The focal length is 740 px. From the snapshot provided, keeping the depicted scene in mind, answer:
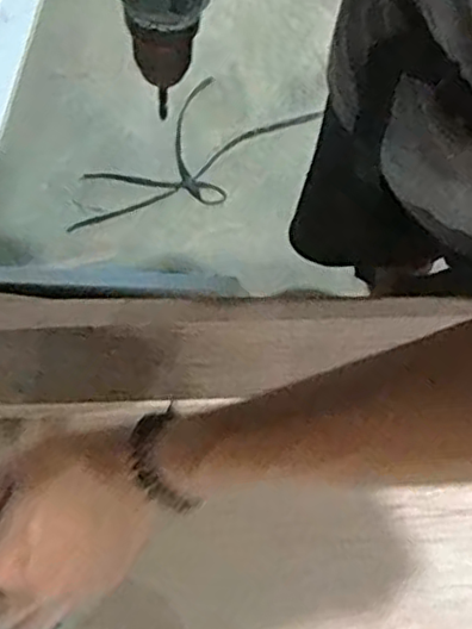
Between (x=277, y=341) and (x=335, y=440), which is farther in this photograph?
(x=277, y=341)

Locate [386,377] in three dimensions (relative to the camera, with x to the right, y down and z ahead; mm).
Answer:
(70, 29, 339)

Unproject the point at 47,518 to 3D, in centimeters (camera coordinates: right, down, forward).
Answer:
(-9.6, 10.5, 39.2)

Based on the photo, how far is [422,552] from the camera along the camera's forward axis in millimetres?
502

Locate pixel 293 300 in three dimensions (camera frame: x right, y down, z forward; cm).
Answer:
(4.2, -1.0, 53.2)

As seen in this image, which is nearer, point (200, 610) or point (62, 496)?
point (62, 496)

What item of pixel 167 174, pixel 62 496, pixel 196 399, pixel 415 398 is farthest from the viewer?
pixel 167 174

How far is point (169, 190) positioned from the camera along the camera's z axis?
1.60 meters

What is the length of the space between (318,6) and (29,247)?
32.06 inches

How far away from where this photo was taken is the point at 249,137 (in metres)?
1.61

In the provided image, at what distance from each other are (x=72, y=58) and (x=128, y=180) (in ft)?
1.15

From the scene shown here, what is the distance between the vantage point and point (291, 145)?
157.8 cm

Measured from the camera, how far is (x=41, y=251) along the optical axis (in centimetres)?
154.7

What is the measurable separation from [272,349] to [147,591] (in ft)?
0.64

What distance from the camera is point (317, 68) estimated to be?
1610 millimetres

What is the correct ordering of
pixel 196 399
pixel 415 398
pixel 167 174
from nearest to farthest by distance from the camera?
pixel 415 398
pixel 196 399
pixel 167 174

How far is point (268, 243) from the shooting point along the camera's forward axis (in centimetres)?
151.4

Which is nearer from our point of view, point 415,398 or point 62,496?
point 415,398

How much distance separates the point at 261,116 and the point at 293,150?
0.379 ft

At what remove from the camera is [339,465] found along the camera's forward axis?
33.2 cm

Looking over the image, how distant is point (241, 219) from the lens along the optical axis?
1556 mm

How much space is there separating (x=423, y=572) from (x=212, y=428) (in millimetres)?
224

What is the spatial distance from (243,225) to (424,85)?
114.6 cm
